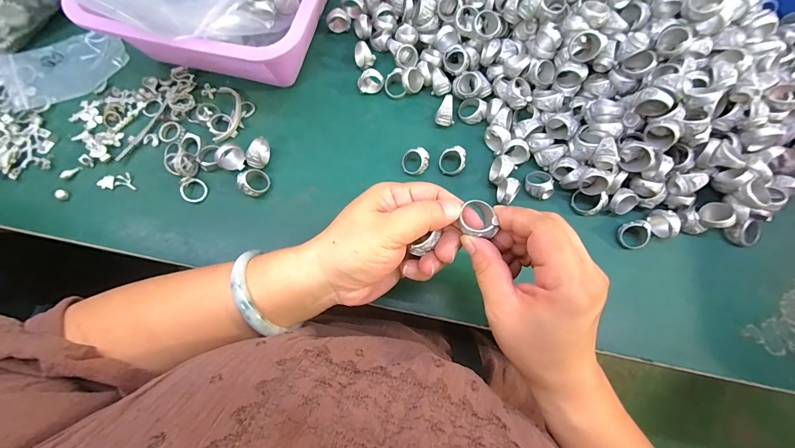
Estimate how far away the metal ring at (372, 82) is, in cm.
36.5
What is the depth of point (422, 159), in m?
0.331
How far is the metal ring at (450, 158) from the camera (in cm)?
33.9
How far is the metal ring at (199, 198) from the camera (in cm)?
33.3
